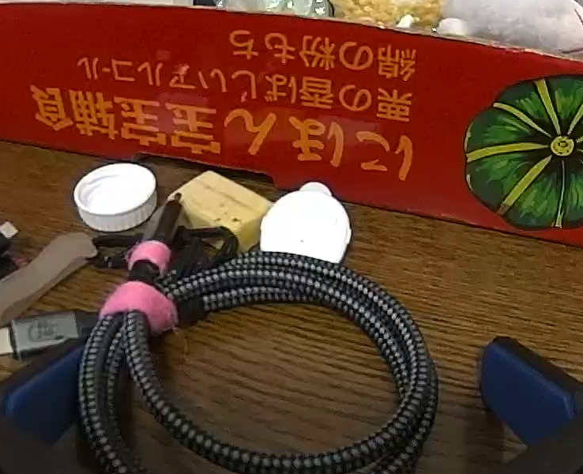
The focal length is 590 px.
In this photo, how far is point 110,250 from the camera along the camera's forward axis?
0.191 meters

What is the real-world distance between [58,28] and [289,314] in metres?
0.131

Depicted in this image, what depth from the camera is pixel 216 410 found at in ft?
0.486

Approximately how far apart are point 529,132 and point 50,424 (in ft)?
0.504

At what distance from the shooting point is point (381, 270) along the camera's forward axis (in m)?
0.188

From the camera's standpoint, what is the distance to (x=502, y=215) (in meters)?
0.193

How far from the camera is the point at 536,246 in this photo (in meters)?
0.195

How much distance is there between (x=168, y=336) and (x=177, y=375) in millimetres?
13

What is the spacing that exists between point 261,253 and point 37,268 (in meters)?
0.071

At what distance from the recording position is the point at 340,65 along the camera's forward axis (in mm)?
174

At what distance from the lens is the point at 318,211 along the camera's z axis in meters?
0.188

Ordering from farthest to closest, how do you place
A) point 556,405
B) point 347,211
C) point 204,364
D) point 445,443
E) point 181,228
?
point 347,211, point 181,228, point 204,364, point 445,443, point 556,405

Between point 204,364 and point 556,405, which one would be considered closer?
point 556,405

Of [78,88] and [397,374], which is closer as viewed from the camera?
[397,374]

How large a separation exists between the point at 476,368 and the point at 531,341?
2.1cm

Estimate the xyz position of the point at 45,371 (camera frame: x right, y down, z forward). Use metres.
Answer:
(-0.049, 0.027, 0.109)

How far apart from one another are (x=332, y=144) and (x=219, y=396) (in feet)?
0.301

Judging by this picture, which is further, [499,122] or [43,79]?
[43,79]

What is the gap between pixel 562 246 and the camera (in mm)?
194

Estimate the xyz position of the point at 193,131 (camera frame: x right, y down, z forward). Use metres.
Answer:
(-0.036, -0.038, 0.209)

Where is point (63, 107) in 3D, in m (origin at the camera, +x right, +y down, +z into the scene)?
(-0.092, -0.051, 0.219)

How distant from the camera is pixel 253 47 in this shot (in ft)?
0.583

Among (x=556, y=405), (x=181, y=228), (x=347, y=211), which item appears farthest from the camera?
(x=347, y=211)
